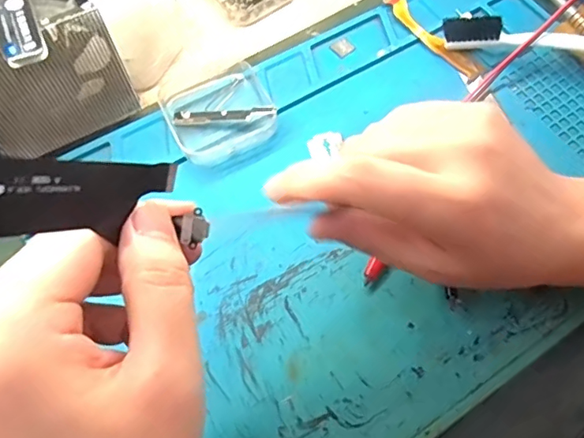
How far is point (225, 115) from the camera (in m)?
0.322
